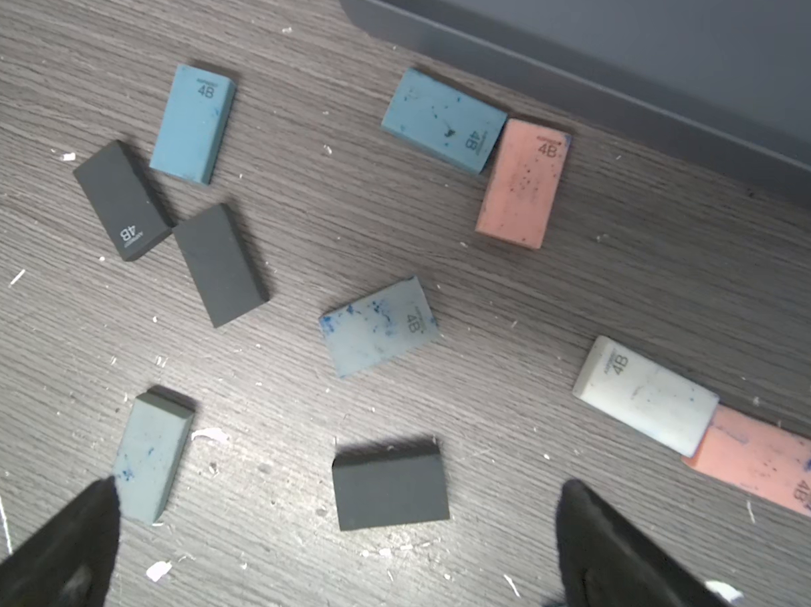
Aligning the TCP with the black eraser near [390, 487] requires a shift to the right.
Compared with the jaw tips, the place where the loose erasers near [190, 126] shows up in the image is higher.
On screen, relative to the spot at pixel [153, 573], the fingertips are higher.
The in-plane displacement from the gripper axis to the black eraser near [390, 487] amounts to 1.5 centimetres right and 7.3 centimetres down.
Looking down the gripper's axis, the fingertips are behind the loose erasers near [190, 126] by 12.9 centimetres.
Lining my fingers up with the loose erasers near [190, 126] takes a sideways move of 6.9 centimetres left.
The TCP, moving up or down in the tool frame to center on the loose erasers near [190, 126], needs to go 4.4 centimetres up.
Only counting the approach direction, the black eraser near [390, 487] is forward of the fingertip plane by 5.7 centimetres.
